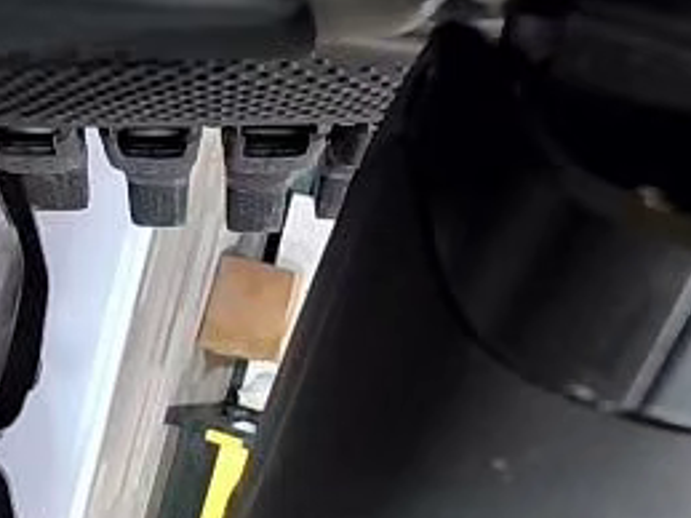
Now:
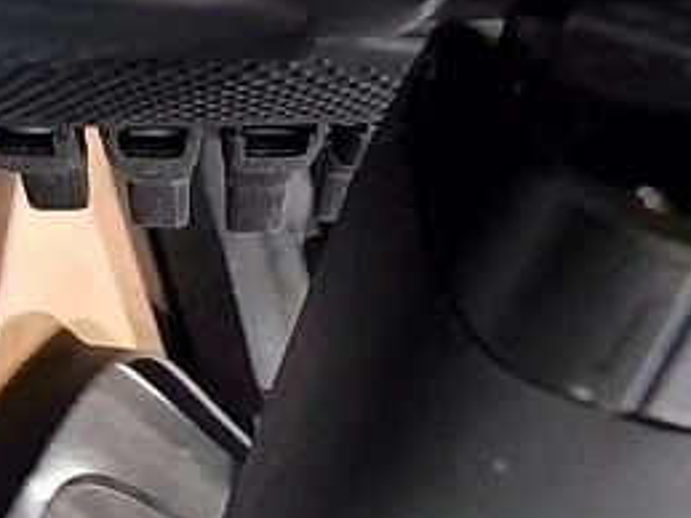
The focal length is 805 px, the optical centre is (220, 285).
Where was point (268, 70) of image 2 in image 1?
on the gripper
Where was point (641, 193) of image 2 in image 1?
on the gripper
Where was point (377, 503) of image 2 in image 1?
on the gripper
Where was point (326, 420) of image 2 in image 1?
on the gripper
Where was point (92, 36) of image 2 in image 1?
on the gripper
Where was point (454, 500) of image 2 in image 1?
on the gripper
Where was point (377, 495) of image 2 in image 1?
on the gripper
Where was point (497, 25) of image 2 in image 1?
on the gripper
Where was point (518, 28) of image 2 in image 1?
on the gripper
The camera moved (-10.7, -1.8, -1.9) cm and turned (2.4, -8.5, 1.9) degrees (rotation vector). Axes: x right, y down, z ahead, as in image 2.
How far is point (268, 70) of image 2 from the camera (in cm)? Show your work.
Match in image 1: it moves with the camera, so can't triangulate
Estimated depth ~ 8.5 cm
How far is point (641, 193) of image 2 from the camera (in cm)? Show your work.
Match in image 1: it moves with the camera, so can't triangulate
Estimated depth ~ 5.4 cm
